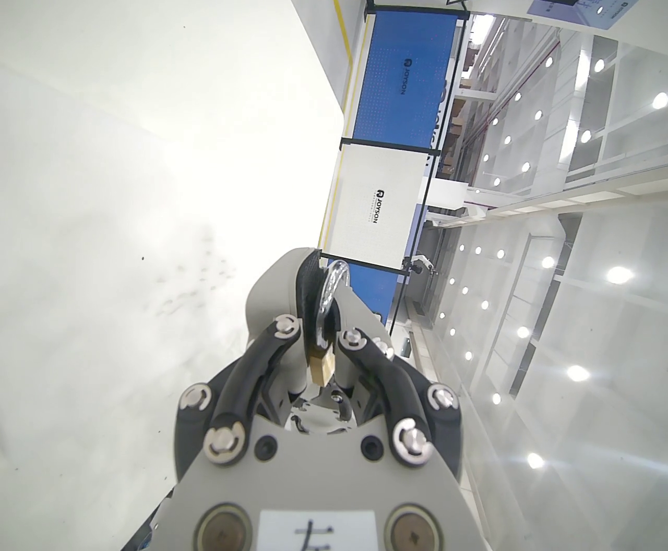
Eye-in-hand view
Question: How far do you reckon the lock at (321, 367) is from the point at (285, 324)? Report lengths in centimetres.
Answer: 4.1 cm.

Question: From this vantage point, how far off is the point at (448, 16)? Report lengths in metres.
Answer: 2.187 m.

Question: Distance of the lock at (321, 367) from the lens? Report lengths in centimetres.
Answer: 12.0 cm.

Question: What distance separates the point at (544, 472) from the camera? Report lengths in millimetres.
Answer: 3122 mm.

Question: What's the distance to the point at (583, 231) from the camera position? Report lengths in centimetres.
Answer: 328.2 cm.

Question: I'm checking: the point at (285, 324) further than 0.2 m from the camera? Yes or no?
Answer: No.

